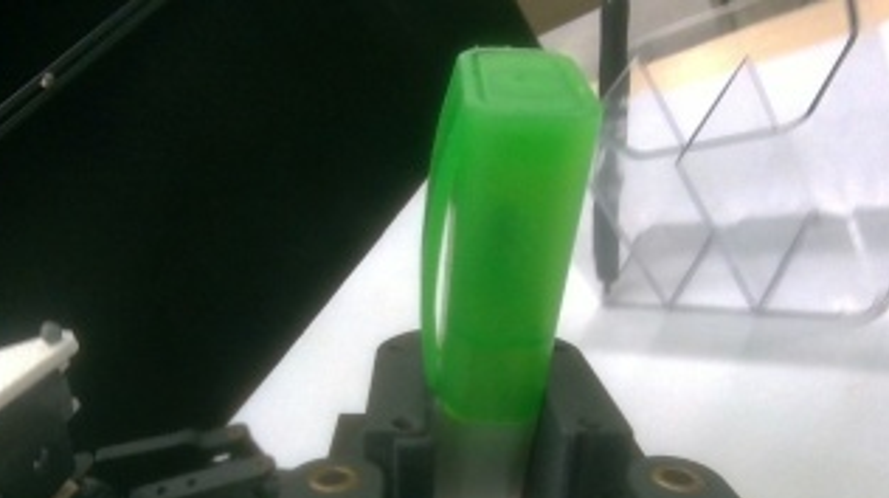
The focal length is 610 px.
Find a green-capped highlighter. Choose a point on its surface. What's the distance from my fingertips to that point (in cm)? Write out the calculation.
Where the fingertips would meet: pixel (466, 373), depth ≈ 11.2 cm
Green-capped highlighter: pixel (521, 119), depth ≈ 6.5 cm
Forward = object depth - fingertip depth = 6.5 - 11.2 = -4.7 cm
Right of the fingertips ≈ 0.2 cm
Down from the fingertips ≈ -3.0 cm
Straight-line distance = √(forward² + right² + down²) = √((-4.7)² + 0.2² + (-3.0)²) = 5.6 cm
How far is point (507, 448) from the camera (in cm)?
8.8
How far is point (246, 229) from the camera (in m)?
1.190
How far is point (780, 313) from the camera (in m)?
0.243
